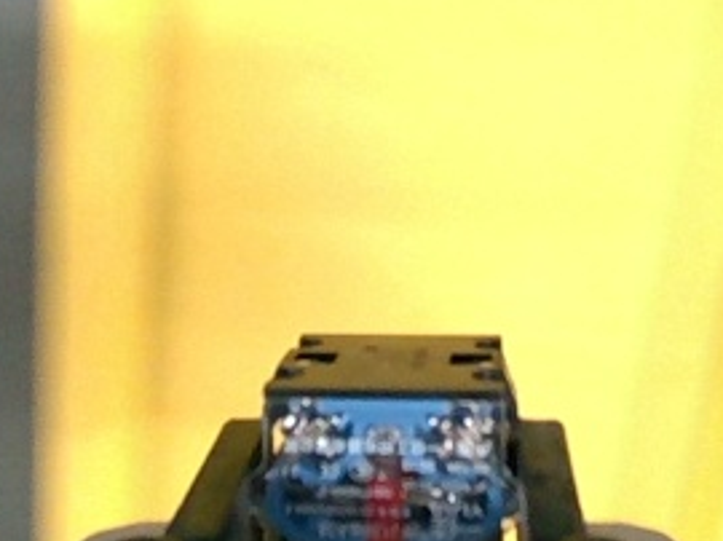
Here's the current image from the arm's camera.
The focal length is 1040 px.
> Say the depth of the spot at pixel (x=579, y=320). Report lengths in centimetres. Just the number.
39.4
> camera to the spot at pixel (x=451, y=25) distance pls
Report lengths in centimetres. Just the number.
35.0
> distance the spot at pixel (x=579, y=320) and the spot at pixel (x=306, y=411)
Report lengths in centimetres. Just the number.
27.3
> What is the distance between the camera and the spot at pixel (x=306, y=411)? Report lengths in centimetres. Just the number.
13.7
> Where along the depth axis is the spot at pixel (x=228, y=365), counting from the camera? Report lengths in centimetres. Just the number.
40.7
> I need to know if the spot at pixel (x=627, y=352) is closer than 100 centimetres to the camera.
yes
